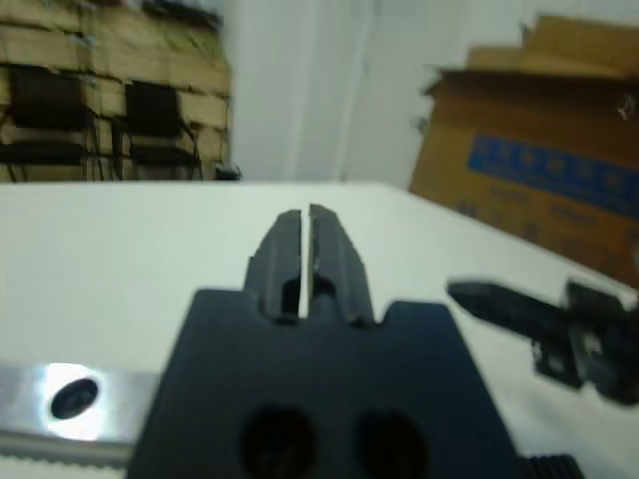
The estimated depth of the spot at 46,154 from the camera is 1.9 m.
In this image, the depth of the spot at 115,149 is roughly 2.4 m.
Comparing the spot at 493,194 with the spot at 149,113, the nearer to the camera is the spot at 493,194.
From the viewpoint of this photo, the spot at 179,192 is 0.6 m away.
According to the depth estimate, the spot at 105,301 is 0.3 m from the camera.
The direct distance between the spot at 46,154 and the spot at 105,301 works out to 2.3 m.
